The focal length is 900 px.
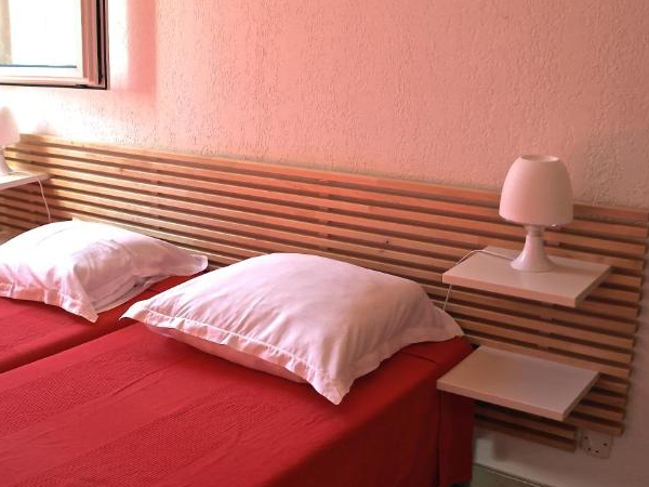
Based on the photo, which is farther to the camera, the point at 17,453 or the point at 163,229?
the point at 163,229

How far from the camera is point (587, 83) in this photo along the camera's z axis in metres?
2.37

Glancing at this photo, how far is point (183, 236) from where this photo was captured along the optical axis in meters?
3.15

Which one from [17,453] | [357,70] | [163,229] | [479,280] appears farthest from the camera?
[163,229]

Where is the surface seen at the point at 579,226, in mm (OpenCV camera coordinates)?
(661, -43, 2407)

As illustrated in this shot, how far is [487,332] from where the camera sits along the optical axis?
2601 millimetres

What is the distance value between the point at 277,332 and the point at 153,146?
1.18 m

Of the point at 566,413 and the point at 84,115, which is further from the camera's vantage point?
the point at 84,115

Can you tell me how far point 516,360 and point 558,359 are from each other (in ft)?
0.36

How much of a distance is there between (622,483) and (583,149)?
0.91m

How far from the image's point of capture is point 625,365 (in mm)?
2417

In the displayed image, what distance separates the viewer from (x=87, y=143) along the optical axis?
10.9 ft

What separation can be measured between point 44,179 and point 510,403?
2014mm

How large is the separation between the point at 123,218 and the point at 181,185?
0.32 m

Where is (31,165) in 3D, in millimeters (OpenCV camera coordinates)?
(-1151, -309, 3492)

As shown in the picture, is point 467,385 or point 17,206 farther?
point 17,206

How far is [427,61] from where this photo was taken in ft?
8.46

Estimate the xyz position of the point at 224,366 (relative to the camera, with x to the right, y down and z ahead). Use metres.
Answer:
(-0.26, 0.32, 2.37)

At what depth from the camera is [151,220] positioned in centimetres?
323

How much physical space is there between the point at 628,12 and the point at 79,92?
196 centimetres

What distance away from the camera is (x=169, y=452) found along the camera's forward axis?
6.36ft

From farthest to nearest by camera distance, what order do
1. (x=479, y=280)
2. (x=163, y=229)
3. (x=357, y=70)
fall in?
(x=163, y=229) → (x=357, y=70) → (x=479, y=280)

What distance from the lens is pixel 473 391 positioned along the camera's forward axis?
2314 mm
